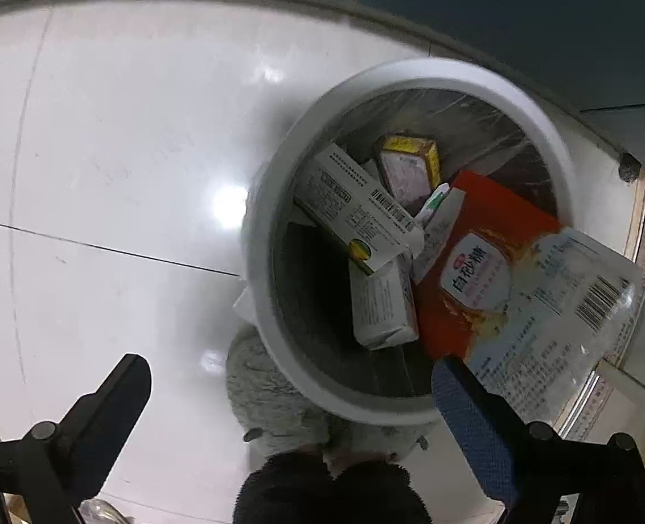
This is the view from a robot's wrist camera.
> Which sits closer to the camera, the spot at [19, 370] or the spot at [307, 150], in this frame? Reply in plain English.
Looks like the spot at [307, 150].
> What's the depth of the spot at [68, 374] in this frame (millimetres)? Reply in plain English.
Somewhere near 482 millimeters.
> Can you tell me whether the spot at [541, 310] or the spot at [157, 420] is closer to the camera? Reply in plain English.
It looks like the spot at [541, 310] is nearer.
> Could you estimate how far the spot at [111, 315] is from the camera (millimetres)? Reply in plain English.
Maybe 469 millimeters.
